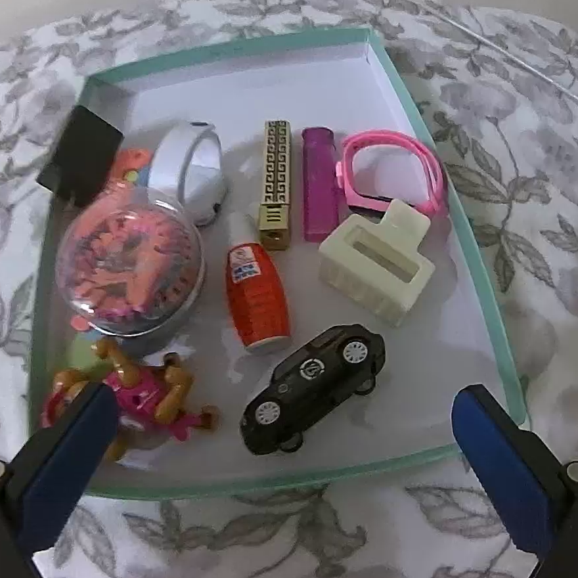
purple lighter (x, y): (317,181)
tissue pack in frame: no
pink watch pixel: (395,169)
